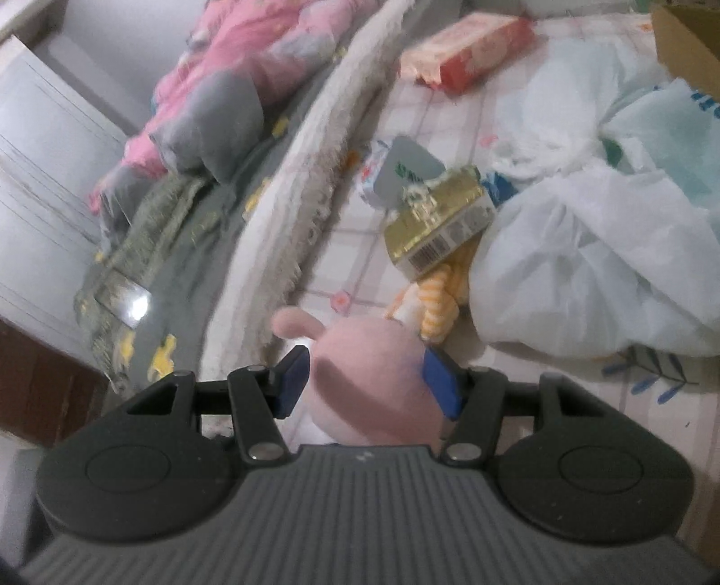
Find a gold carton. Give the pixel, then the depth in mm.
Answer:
(436,224), 204 mm

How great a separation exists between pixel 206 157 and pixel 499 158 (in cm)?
49.7

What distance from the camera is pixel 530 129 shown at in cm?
17.7

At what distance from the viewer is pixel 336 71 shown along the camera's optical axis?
55.5 cm

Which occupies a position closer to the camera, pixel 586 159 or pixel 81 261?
pixel 586 159

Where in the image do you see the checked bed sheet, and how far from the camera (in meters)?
[450, 112], 0.372 meters

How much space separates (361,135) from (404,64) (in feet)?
0.453

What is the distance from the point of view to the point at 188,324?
323 millimetres

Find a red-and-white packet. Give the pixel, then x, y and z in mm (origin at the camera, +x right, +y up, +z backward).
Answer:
[468,49], at (130, 295, -344)

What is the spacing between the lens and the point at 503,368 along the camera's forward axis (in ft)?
0.683

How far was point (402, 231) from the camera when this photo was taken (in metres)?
0.230

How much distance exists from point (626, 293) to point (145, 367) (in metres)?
0.479

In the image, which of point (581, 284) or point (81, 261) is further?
point (81, 261)

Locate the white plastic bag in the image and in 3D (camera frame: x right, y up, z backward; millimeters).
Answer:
(585,261), at (104, 9, -137)

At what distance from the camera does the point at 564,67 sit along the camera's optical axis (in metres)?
0.157

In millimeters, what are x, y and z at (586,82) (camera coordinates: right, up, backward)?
(129, 117, -142)

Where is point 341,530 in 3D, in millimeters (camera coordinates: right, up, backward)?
(-4, -37, -40)

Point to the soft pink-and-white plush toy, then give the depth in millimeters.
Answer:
[378, 383], 134 millimeters

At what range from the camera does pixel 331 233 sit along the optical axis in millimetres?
356

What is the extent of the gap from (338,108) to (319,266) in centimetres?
22.3

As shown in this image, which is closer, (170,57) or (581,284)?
(581,284)

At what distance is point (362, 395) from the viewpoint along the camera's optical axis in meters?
0.134
